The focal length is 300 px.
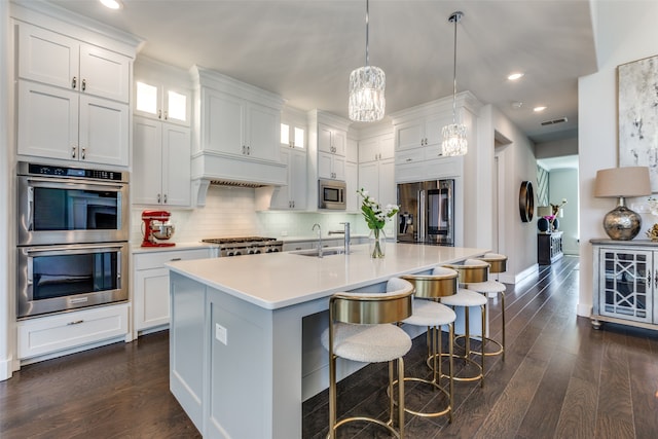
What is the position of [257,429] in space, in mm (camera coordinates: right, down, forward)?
(-302, 886, 1257)

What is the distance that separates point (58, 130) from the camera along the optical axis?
2.55 meters

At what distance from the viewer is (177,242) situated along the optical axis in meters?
3.67

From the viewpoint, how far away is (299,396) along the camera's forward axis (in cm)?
128

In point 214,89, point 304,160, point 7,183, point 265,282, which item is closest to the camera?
point 265,282

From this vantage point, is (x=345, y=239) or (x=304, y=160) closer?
(x=345, y=239)

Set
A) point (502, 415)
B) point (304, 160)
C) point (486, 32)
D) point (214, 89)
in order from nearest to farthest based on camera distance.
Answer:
point (502, 415), point (486, 32), point (214, 89), point (304, 160)

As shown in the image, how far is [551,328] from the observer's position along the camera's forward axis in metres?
3.24

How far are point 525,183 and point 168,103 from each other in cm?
646

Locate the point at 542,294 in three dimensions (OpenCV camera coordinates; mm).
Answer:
(3344, 1176, 4664)

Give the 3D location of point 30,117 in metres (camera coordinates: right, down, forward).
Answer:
(-2.43, -0.83, 2.42)

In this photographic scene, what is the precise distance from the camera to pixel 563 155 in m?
6.61

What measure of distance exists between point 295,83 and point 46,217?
294 cm

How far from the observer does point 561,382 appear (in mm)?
2166

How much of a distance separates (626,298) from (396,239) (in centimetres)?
276

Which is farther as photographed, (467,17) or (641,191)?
(641,191)

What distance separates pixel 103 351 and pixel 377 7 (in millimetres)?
3812

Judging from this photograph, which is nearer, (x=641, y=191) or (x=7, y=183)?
(x=7, y=183)

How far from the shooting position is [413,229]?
461 centimetres

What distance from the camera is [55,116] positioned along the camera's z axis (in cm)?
254

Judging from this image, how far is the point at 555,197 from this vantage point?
9914mm

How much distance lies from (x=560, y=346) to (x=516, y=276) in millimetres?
2834

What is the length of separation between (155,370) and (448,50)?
3.99 metres
